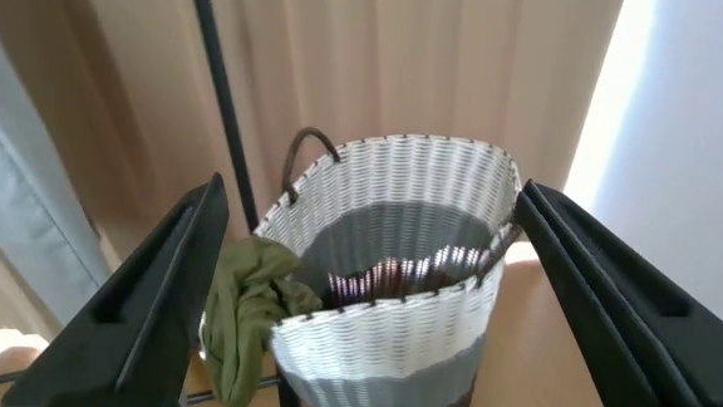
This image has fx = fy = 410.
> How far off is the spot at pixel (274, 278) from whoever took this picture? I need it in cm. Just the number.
45.5
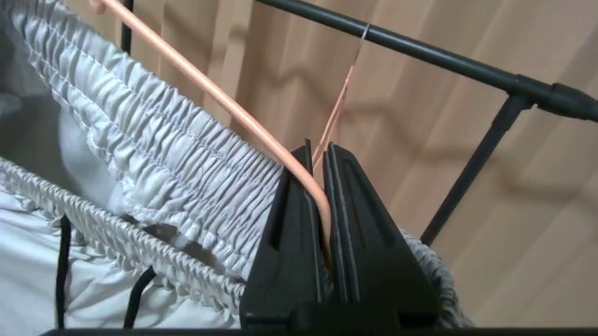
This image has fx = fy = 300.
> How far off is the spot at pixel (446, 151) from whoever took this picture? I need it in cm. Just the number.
61.5
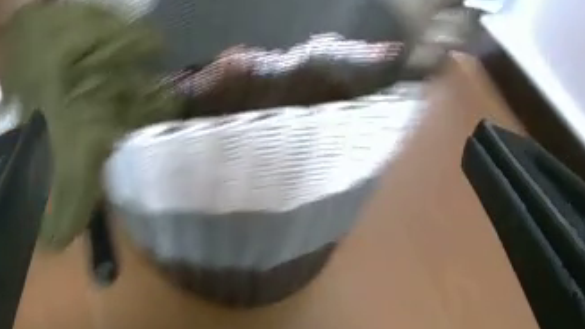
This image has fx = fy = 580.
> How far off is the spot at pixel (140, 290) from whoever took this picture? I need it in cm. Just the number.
77.1
